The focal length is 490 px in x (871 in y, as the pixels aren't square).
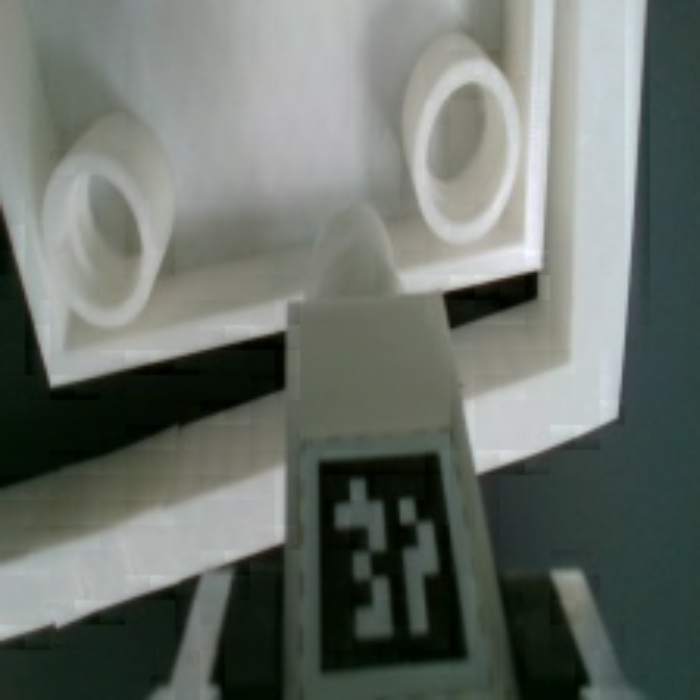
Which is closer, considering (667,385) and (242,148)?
(242,148)

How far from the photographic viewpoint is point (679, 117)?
19.5 cm

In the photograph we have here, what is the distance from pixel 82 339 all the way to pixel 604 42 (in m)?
0.178

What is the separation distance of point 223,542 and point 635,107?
0.559 feet

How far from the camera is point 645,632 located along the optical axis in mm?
276

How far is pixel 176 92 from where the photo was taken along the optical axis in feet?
0.566

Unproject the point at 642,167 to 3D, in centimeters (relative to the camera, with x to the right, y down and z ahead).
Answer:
(11.5, -4.0, 19.9)

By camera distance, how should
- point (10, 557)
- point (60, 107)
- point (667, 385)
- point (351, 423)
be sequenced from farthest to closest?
point (667, 385) → point (10, 557) → point (60, 107) → point (351, 423)

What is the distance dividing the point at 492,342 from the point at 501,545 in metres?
0.075

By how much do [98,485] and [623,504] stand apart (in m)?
0.243

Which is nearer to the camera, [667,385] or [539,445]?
[539,445]

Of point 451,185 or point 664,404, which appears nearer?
point 451,185

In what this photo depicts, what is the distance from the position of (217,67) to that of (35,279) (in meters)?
0.070

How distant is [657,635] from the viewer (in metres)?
0.278

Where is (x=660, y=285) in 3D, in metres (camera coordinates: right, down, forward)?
(0.133, -0.014, 0.215)

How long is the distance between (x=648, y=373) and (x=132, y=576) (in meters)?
0.229

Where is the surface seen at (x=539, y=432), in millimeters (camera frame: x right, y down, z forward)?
(72, 19, 193)

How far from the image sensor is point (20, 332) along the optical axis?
0.191 m

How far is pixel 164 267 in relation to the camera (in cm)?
18.8

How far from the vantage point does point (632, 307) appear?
0.712ft

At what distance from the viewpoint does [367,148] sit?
0.184 m

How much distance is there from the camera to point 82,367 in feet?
0.552

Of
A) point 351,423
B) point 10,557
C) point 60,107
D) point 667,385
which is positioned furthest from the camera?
point 667,385
